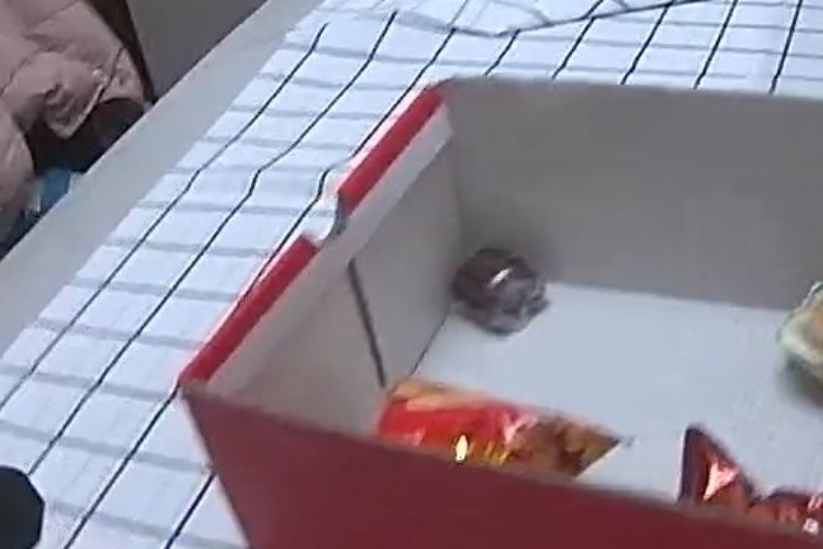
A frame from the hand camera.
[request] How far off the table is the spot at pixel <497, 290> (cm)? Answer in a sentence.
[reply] It's 2.1 centimetres up.
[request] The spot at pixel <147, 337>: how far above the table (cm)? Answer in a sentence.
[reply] It's 0.0 centimetres up.
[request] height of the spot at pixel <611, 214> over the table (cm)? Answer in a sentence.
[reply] It's 4.3 centimetres up.
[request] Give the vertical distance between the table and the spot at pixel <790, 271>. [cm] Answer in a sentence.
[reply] Its height is 2.3 centimetres.
